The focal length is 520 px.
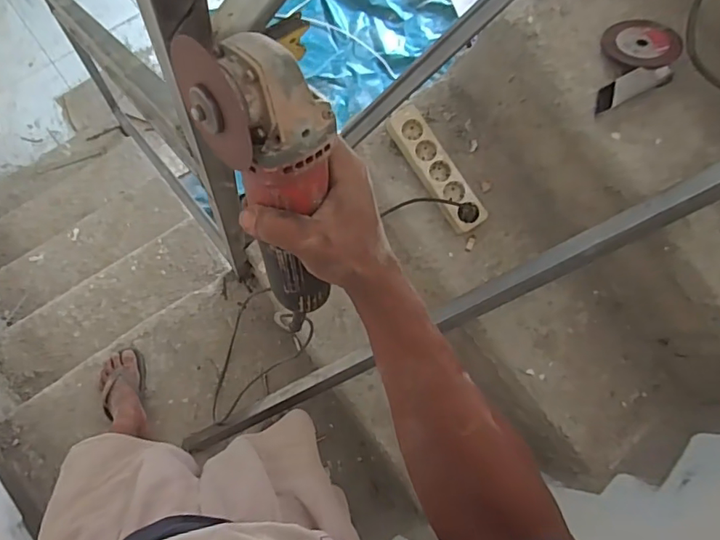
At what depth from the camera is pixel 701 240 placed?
0.80 metres

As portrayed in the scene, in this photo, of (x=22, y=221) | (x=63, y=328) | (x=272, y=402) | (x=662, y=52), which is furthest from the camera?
(x=22, y=221)

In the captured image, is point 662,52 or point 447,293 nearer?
point 662,52

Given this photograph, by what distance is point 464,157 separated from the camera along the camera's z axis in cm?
101.5

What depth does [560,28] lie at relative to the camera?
79.1cm

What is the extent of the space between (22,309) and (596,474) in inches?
70.72

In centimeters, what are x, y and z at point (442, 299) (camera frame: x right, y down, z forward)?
(15.3, 5.6, 100.9)

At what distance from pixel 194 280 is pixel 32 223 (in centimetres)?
85.5

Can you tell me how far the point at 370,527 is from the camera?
1252 mm

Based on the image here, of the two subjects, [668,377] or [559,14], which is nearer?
[559,14]

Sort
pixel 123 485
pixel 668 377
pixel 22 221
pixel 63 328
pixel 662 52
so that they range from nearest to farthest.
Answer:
pixel 123 485, pixel 662 52, pixel 668 377, pixel 63 328, pixel 22 221

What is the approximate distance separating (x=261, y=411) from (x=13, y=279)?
4.063ft

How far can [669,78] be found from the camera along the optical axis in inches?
31.19

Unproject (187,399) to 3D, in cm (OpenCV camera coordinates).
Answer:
(-45.3, 33.8, 131.4)

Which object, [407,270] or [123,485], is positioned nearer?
[123,485]

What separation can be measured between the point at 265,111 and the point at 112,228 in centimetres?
172.3

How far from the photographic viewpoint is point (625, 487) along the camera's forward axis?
882 mm

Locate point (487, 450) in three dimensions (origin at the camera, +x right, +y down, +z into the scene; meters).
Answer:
(0.090, 0.130, 0.380)

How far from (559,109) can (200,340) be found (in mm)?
989

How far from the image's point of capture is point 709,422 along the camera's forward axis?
89.5 cm

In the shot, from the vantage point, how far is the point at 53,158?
7.391ft

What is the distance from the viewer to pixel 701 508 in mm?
684

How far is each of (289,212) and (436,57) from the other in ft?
1.81
